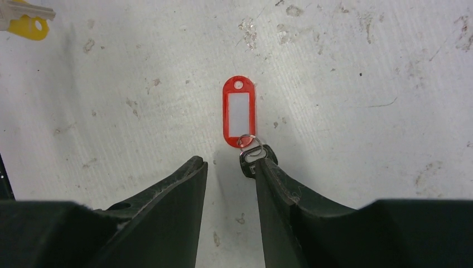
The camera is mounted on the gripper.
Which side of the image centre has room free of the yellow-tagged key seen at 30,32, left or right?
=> Right
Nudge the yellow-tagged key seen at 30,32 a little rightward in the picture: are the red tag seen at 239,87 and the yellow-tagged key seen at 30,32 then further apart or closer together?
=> Closer together
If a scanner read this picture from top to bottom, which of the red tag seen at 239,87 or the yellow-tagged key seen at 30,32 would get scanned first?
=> The yellow-tagged key
